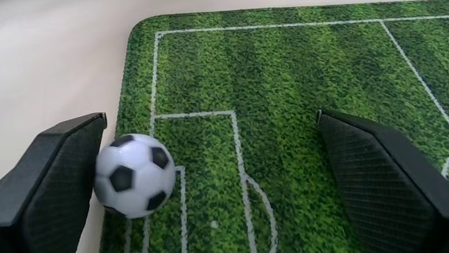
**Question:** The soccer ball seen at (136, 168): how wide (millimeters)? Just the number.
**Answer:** 22

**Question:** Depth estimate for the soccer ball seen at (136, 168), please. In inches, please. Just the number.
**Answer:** 3.3

